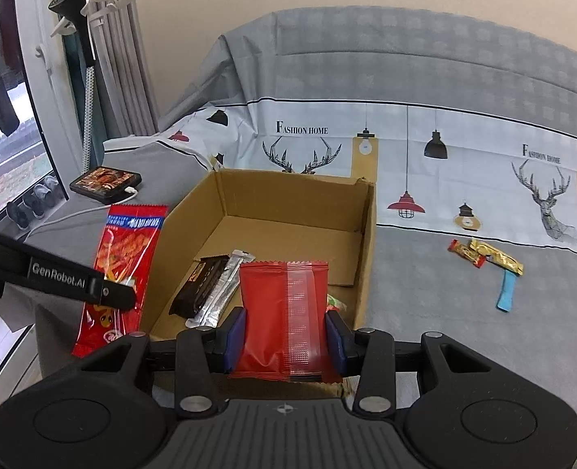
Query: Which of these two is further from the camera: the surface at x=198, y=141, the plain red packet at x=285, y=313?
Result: surface at x=198, y=141
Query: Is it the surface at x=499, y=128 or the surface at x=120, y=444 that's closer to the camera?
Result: surface at x=120, y=444
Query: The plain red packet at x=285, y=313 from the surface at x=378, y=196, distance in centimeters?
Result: 55.0
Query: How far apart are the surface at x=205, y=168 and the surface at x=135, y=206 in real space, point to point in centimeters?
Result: 36.0
